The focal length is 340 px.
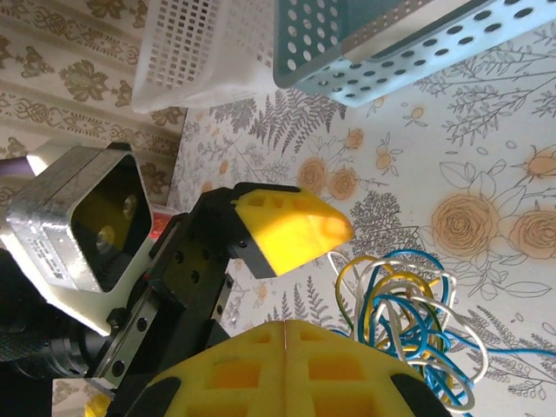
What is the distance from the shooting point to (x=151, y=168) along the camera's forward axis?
0.654 metres

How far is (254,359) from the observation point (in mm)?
71

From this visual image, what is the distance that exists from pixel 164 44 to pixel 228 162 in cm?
20.9

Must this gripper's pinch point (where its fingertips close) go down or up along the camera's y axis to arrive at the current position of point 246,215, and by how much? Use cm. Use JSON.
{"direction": "up", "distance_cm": 3.1}

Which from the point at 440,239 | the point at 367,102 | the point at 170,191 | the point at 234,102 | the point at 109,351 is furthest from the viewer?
the point at 170,191

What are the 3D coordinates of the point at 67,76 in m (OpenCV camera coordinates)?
(-0.348, -0.214, 0.547)

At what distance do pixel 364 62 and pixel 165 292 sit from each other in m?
0.180

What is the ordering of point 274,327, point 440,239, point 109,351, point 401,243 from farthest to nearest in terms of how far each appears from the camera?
point 401,243 → point 440,239 → point 109,351 → point 274,327

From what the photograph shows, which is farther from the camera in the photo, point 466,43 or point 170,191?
point 170,191

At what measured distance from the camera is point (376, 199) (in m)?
0.264

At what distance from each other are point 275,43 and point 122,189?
178 millimetres

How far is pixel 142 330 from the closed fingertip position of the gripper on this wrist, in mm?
87

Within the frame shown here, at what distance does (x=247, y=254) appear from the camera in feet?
0.676

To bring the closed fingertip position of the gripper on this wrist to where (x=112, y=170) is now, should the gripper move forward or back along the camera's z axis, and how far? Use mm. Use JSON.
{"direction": "forward", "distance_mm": 27}

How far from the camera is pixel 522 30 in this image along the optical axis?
0.195 meters

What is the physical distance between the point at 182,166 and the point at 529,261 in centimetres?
50.5

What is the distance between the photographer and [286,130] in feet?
1.203

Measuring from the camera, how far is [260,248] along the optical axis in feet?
0.652

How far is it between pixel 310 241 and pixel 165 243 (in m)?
0.077

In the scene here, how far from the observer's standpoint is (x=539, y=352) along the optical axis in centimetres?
17.3

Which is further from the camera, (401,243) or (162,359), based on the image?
(401,243)

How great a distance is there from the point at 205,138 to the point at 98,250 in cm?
42.5

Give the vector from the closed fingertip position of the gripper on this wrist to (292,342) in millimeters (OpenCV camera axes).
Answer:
(1, -5, -17)

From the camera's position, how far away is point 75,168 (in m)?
0.116

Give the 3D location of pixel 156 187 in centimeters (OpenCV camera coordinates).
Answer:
(-24.4, -4.1, 66.6)

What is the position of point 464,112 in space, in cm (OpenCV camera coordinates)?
(12.1, -6.3, 22.1)

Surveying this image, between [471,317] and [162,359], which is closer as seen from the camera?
[162,359]
